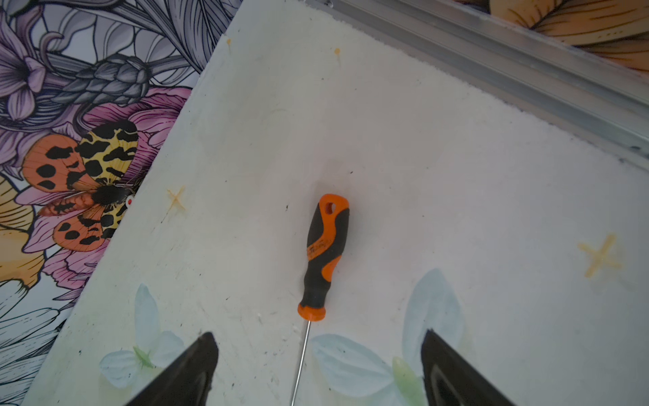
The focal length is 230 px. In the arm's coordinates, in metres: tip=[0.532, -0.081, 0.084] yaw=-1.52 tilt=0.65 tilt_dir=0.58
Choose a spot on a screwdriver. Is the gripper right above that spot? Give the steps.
Screwdriver: at (328, 231)
Going straight down, the gripper lands at: (351, 298)
Offset right in the picture: about -0.010 m
Offset up in the picture: about 0.043 m
Picture right, in the arm's axes = (cos(yaw), sin(yaw)) = (cos(-1.52), sin(-1.52)) = (0.051, -0.999)
Picture up, in the arm's axes = (-sin(yaw), cos(yaw)) = (0.999, 0.051)
Move = offset right * picture right + offset up * picture up = -0.010 * (0.051, -0.999) + 0.043 * (0.999, 0.051) = (0.042, 0.012) m
New position = tip + move = (0.532, -0.081) + (0.042, 0.012) = (0.574, -0.069) m
Length of the move = sqrt(0.042^2 + 0.012^2) = 0.044 m
Lined up (within 0.02 m)? 0.044 >= 0.02, so no
